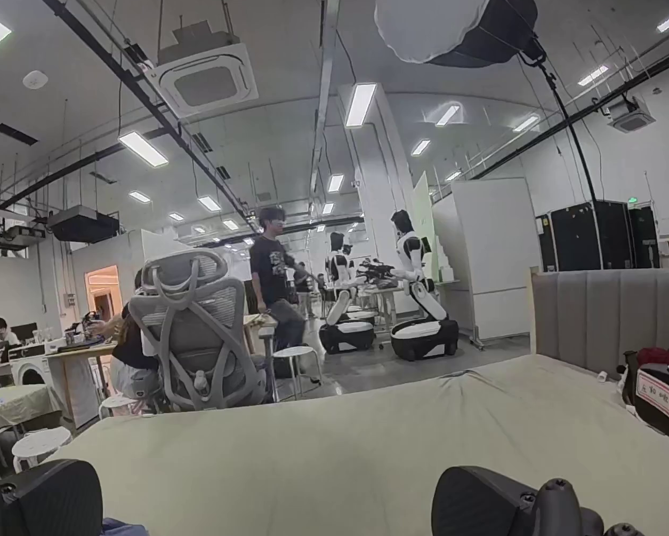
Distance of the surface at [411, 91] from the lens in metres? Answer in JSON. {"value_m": 6.28}
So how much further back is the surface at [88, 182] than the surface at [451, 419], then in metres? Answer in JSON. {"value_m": 4.81}
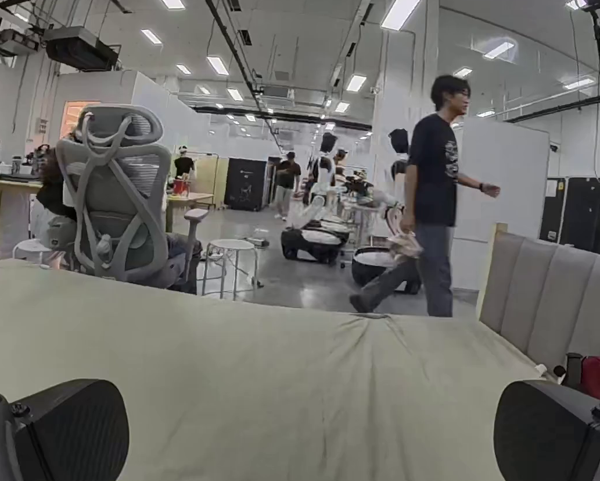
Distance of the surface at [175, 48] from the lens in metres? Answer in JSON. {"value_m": 6.50}
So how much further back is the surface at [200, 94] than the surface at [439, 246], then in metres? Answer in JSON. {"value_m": 5.40}
